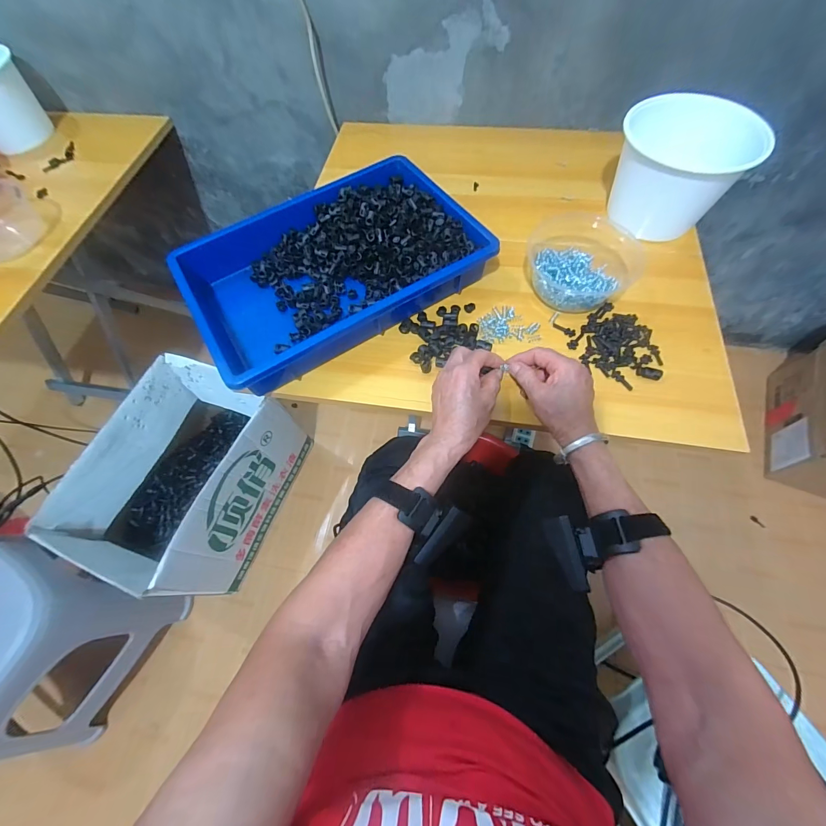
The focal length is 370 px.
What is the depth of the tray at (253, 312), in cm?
50.2
